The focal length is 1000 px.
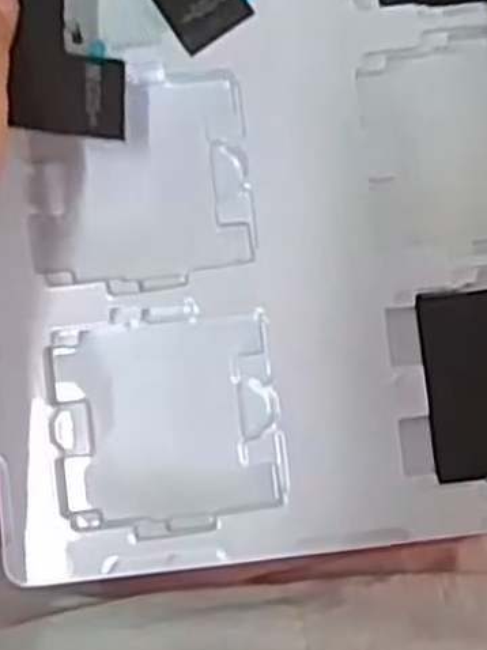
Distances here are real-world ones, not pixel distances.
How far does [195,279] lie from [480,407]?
0.130 m

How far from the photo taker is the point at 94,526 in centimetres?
39.9

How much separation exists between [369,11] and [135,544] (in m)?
0.239

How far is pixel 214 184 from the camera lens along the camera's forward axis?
16.53 inches

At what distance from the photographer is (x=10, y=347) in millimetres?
397

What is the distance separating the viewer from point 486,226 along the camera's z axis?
0.420 meters

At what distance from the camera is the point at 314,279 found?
412 millimetres

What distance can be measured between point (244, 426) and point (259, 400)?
0.49 inches

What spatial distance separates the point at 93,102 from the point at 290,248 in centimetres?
9.8

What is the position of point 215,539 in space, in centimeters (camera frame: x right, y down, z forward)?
(-1.1, 8.7, 40.1)

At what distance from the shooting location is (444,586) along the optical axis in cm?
49.9

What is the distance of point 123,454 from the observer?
406 mm

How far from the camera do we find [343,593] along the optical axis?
0.472 metres

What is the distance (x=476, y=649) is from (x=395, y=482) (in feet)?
0.359

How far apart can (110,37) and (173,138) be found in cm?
4.9

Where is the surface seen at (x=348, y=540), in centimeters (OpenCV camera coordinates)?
(4.3, 8.7, 40.0)

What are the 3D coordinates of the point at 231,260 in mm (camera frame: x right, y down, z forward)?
(-5, -26, 414)

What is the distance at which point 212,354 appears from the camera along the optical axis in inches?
16.25
